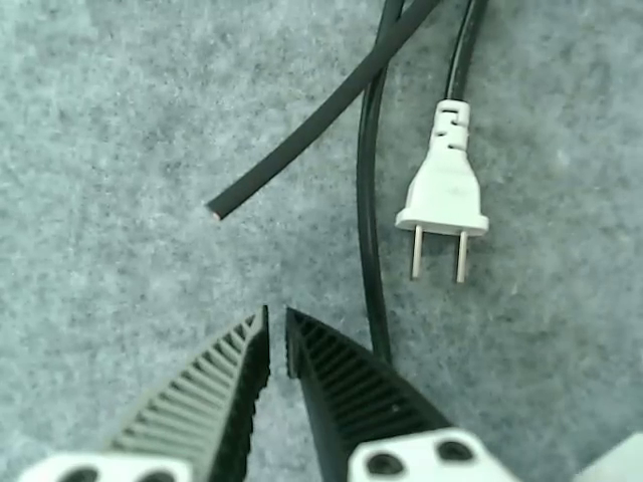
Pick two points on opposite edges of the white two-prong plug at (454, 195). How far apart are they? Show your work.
Actual span ≈ 2.1 cm
Endpoints: (413, 180), (480, 205)
Apparent span = √((480 - 413)² + (205 - 180)²) = 72 px
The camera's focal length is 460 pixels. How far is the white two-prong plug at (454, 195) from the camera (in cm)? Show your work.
Depth = focal length × actual span / apparent span = 460 × 2.1 / 72 = 13.4 cm
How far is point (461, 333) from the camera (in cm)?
14.8
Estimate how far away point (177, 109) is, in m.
0.149
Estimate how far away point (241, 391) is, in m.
0.095
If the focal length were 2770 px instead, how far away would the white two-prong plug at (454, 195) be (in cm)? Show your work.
Depth = focal length × actual span / apparent span = 2770 × 2.1 / 72 = 80.8 cm
